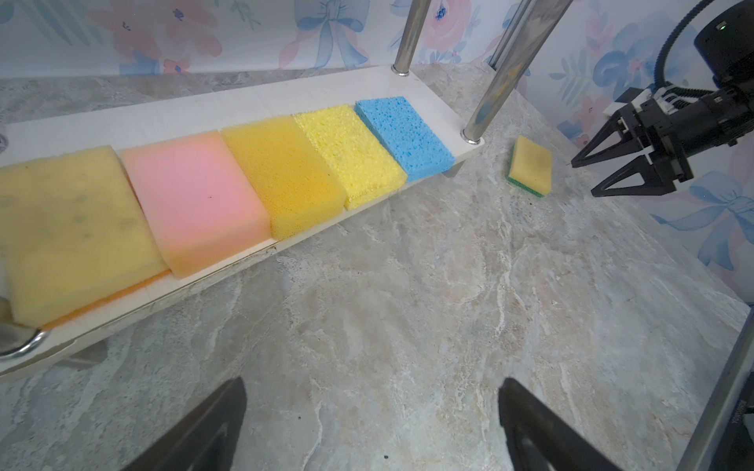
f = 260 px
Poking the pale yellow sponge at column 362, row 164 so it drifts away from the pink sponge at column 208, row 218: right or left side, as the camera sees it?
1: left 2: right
1

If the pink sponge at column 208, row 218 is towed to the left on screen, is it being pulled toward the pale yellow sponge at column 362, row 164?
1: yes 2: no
2

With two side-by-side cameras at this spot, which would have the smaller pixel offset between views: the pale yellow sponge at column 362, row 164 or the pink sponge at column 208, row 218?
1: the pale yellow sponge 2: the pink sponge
1

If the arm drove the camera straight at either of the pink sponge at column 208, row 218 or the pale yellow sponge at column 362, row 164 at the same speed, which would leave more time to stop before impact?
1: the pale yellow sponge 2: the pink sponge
1

